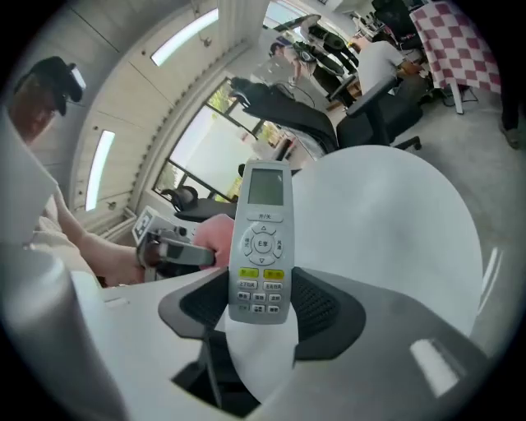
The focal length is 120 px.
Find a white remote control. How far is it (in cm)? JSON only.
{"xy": [261, 253], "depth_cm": 9.1}
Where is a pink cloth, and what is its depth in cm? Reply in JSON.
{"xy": [212, 234], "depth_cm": 17.0}
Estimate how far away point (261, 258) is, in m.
0.090
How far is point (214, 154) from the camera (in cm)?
290.5
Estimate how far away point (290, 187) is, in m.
0.103
